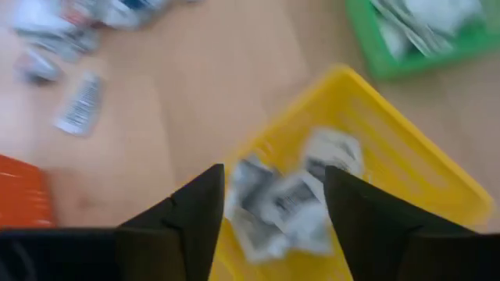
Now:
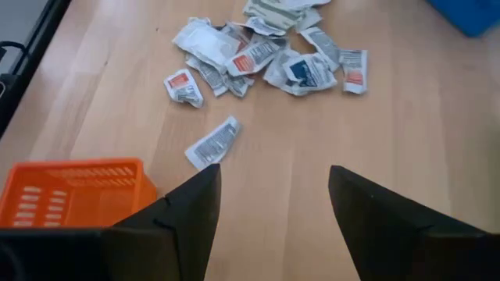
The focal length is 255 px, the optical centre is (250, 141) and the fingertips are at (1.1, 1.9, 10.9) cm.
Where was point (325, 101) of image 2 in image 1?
[170, 19]
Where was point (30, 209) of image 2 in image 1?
out of view
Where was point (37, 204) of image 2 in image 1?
out of view
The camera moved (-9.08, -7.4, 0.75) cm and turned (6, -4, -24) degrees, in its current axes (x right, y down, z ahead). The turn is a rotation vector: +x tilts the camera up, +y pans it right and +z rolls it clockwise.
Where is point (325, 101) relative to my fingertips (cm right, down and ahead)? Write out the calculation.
In image 1: (170, 19)
Lens distortion: small
With the camera's turn undone = (170, 19) rotated by (-6, 4, 24) degrees = (239, 34)
Disparity in x = 239 - 325 = -86 px
Pixels from centre = 239 - 250 = -11 px
Depth = (focal length · move right - pixels from centre · move ahead) / disparity = (255 · (-9.08) - (-11) · 0.75) / (-86) = (-2315.4 - (-8.25)) / (-86) = -2307.15 / (-86) = 26.8 cm
Right of the camera = (x - centre x) · depth / focal length = (325 - 250) · 26.8 / 255 = 7.9 cm
Down from the camera = (y - centre y) · depth / focal length = (101 - 141) · 26.8 / 255 = -4.2 cm
From the fingertips = (right, down, depth) - fingertips = (7.9, -4.2, 26.8) - (1.1, 1.9, 10.9) = (6.8, -6.1, 15.9) cm
Between the fingers? no
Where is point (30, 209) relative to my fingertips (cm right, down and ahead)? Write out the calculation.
In image 1: out of view, so can't triangulate
Estimated depth ≈ 21.3 cm
Right of the camera ≈ -18.6 cm
Down from the camera ≈ 5.8 cm
From the fingertips = (right, down, depth) - fingertips = (-18.6, 5.8, 21.3) - (1.1, 1.9, 10.9) = (-19.7, 3.9, 10.4) cm
Between the fingers? no
